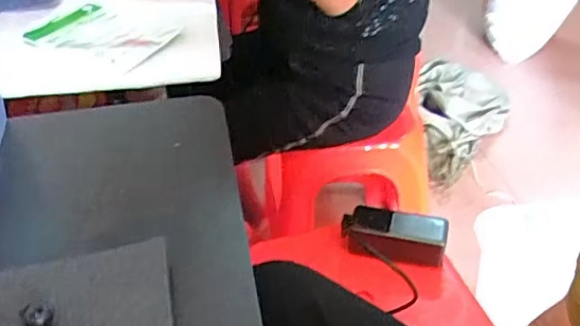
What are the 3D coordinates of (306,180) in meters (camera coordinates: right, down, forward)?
(0.029, 0.031, 1.058)

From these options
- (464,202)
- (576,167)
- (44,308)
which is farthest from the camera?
(576,167)

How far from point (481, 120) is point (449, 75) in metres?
0.172

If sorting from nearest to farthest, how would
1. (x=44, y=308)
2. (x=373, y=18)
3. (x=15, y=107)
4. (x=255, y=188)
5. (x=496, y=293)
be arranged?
(x=44, y=308) → (x=15, y=107) → (x=373, y=18) → (x=496, y=293) → (x=255, y=188)

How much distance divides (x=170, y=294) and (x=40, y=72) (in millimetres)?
395

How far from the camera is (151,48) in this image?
2.325ft

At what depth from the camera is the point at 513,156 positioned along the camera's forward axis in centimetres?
196.1

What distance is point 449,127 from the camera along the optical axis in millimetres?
1791

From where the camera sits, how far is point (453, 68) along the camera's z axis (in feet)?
6.184

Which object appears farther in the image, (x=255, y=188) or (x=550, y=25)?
(x=550, y=25)

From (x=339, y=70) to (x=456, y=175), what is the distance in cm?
88.8

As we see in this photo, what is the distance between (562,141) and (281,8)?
63.29 inches

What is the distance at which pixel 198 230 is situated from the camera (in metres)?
0.476

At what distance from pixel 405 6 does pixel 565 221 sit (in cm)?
62.1

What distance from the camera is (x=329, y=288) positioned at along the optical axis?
0.562m

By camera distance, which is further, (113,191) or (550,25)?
(550,25)

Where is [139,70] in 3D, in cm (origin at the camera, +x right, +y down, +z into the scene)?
(-17.6, -10.8, 69.5)

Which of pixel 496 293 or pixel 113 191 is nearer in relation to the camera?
pixel 113 191

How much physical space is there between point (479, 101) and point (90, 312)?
5.464 feet

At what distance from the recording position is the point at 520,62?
2306 millimetres

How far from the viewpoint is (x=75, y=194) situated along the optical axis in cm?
53.1

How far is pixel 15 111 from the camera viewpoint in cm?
62.6

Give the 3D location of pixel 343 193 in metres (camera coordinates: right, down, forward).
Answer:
(0.146, 0.083, 1.627)
